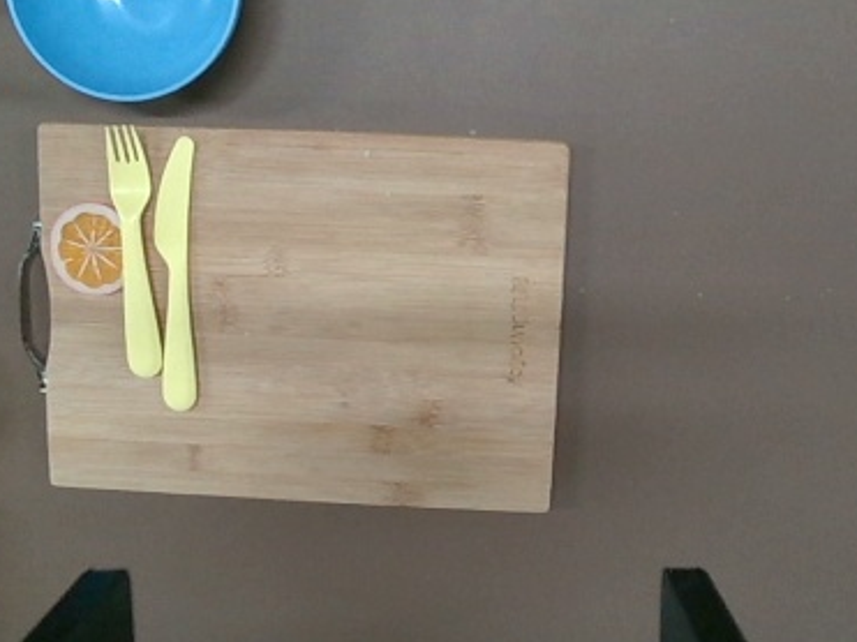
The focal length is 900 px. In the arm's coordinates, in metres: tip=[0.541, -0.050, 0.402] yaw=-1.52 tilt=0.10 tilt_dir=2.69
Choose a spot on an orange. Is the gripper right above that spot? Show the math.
Orange: pixel (86, 229)
Going straight down, the gripper lands at: (469, 240)
Offset right in the picture ≈ -0.235 m
Offset up in the picture ≈ 0.010 m
Picture right, in the arm's axes = (cos(yaw), sin(yaw)) = (cos(-1.52), sin(-1.52)) = (0.051, -0.999)
Picture up, in the arm's axes = (-sin(yaw), cos(yaw)) = (0.999, 0.051)
Move = offset right × picture right + offset up × picture up = -0.235 × (0.051, -0.999) + 0.010 × (0.999, 0.051) = (-0.002, 0.235) m
Goal = tip + move = (0.541, -0.050) + (-0.002, 0.235) = (0.539, 0.185) m
Length of the move = √((-0.002)² + 0.235²) = 0.235 m
Lined up (within 0.02 m)? 0.235 ≥ 0.02, so no
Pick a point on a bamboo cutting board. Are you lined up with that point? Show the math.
Bamboo cutting board: pixel (379, 273)
Going straight down, the gripper lands at: (469, 240)
Offset right in the picture ≈ -0.056 m
Offset up in the picture ≈ -0.020 m
Picture right, in the arm's axes = (cos(yaw), sin(yaw)) = (cos(-1.52), sin(-1.52)) = (0.051, -0.999)
Picture up, in the arm's axes = (-sin(yaw), cos(yaw)) = (0.999, 0.051)
Move = offset right × picture right + offset up × picture up = -0.056 × (0.051, -0.999) + (-0.020) × (0.999, 0.051) = (-0.023, 0.055) m
Goal = tip + move = (0.541, -0.050) + (-0.023, 0.055) = (0.518, 0.005) m
Length of the move = √((-0.023)² + 0.055²) = 0.060 m
Lined up (within 0.02 m)? 0.060 ≥ 0.02, so no
